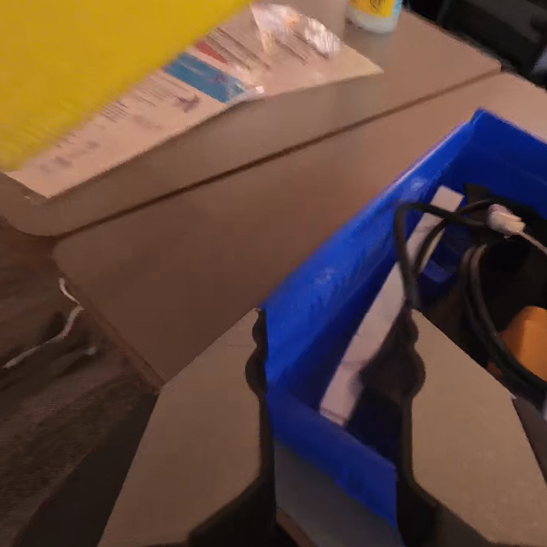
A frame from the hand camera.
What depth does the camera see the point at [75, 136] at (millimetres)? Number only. 411
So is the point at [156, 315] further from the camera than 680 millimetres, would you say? no
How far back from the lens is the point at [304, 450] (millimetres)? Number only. 175
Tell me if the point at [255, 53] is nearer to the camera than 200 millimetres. no
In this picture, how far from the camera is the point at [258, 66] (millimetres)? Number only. 556
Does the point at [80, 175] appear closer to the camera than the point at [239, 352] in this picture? no
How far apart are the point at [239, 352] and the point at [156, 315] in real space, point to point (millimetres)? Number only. 189
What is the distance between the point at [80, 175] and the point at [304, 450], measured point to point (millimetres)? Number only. 303
